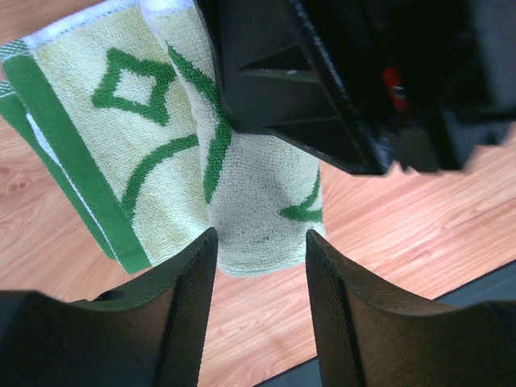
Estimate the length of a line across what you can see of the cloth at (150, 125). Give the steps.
True span: about 14.3 cm
Endpoints: (68, 16), (261, 273)
Apparent span = sqrt((261 - 68)^2 + (273 - 16)^2) = 321 px
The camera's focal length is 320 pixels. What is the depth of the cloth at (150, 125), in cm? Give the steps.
Depth = focal length * true span / apparent span = 320 * 14.3 / 321 = 14.3 cm
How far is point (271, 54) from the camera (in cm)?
7.9
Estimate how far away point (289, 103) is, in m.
0.09
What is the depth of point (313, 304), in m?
0.13
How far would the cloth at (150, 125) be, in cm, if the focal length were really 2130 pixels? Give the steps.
Depth = focal length * true span / apparent span = 2130 * 14.3 / 321 = 94.9 cm
